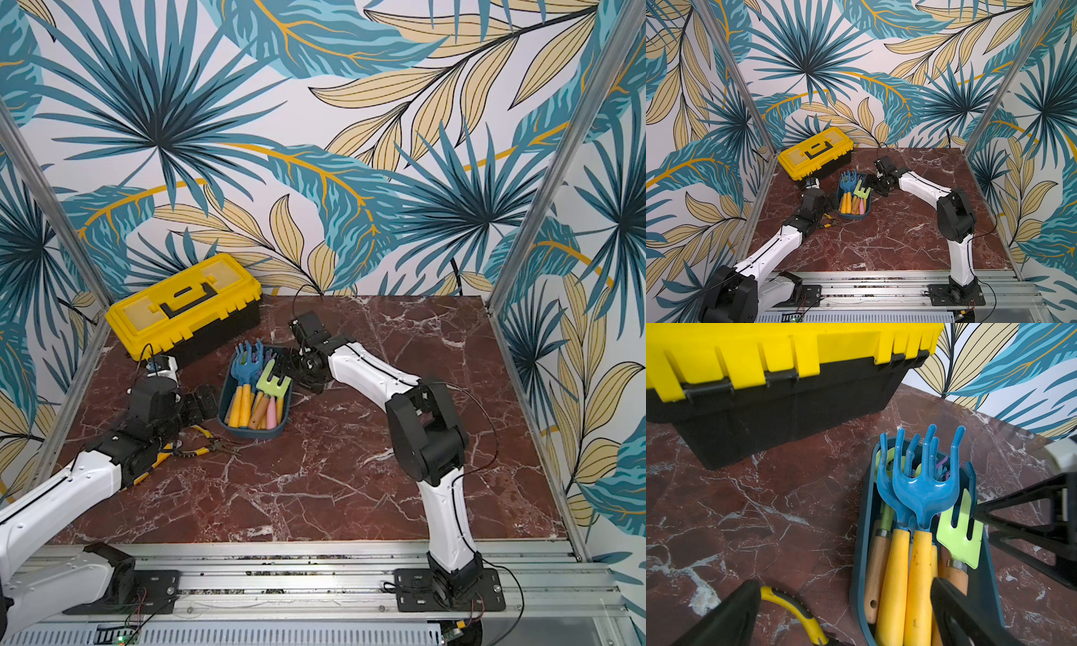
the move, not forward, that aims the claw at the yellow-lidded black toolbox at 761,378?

6.6 centimetres to the left, 9.3 centimetres up

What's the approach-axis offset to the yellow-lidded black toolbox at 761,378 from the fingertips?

10.0 centimetres

